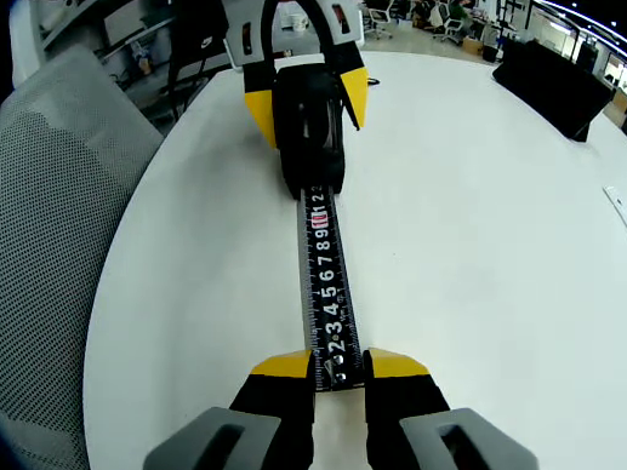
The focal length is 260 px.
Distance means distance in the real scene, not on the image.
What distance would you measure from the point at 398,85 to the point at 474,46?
448.5cm

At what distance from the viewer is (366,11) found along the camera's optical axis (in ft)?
9.886

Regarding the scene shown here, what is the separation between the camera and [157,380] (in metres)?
0.119

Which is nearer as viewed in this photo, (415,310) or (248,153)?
(415,310)

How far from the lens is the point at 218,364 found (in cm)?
12.6

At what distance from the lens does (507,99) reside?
0.967 ft

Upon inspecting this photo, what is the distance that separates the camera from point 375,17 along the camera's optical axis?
10.311ft

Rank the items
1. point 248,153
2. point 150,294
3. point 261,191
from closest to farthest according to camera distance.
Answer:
point 150,294 < point 261,191 < point 248,153

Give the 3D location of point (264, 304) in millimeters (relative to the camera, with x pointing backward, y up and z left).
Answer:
(-146, -41, 29)

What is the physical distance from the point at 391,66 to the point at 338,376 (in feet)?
1.517

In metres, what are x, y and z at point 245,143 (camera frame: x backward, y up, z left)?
(-0.246, 0.093, 0.071)

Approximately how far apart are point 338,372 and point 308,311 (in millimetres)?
36

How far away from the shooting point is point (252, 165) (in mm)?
223

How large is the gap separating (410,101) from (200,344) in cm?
33.5

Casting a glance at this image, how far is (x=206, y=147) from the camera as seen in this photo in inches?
10.02

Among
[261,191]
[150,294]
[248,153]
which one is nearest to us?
[150,294]

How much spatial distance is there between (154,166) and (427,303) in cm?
30.0

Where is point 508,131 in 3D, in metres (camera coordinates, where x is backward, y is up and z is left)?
(-0.235, 0.131, -0.243)

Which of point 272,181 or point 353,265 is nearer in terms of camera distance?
point 353,265

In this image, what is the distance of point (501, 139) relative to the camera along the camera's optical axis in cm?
22.4

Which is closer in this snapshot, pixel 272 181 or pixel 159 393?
pixel 159 393

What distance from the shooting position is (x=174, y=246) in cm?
17.8

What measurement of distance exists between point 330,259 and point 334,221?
0.028 meters
